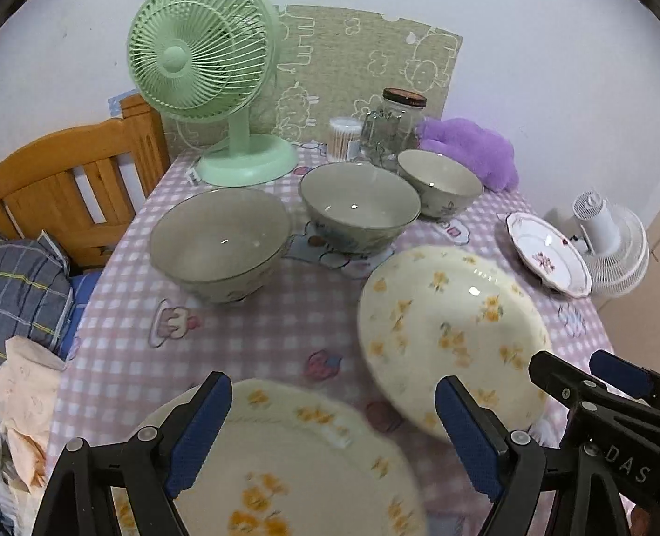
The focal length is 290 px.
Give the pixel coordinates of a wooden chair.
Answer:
(63, 182)

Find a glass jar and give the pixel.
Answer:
[392,126]

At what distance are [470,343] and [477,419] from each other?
20.0 cm

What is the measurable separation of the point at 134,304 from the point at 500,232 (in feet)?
1.65

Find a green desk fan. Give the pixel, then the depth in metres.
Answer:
[217, 75], 0.246 metres

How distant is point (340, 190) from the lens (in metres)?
0.32

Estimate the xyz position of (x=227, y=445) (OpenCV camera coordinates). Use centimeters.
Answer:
(-7.5, 12.7, 16.9)

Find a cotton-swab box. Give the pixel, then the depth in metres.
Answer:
[343,138], 0.429 metres

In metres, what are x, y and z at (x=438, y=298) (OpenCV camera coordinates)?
(0.111, 0.030, 0.276)

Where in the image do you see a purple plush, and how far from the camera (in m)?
(473, 150), 0.447 m

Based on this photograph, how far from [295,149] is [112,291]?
387 mm

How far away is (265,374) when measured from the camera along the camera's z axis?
0.714 ft

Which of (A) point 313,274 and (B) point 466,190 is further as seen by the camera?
(B) point 466,190

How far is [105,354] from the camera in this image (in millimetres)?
205

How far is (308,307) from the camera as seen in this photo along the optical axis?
26.7 cm

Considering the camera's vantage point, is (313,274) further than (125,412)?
Yes

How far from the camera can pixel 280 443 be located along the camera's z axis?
174mm

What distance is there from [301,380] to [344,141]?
0.37m

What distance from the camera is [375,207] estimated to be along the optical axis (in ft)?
1.08

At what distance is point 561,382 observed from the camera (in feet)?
0.31

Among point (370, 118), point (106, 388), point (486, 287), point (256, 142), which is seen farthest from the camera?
point (256, 142)

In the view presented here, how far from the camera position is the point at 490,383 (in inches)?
8.51
